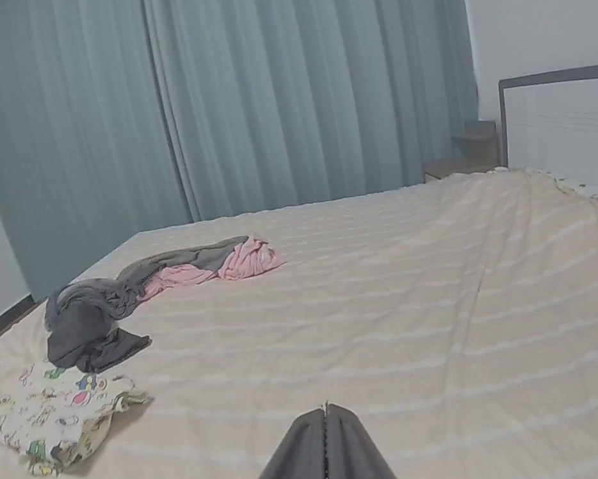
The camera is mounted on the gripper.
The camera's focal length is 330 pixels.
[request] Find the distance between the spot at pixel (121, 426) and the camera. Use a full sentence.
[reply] From the lens, the spot at pixel (121, 426) is about 452 millimetres away.
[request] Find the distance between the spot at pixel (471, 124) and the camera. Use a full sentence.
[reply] From the lens, the spot at pixel (471, 124) is about 1657 millimetres away.
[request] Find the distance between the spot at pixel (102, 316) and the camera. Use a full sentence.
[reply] From the lens, the spot at pixel (102, 316) is about 736 millimetres away.
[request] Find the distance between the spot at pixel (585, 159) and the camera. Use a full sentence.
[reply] From the lens, the spot at pixel (585, 159) is about 876 millimetres away.
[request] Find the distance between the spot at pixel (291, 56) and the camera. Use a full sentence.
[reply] From the lens, the spot at pixel (291, 56) is about 1615 millimetres away.
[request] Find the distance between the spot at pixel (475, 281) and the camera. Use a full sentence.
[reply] From the lens, the spot at pixel (475, 281) is about 627 millimetres away.
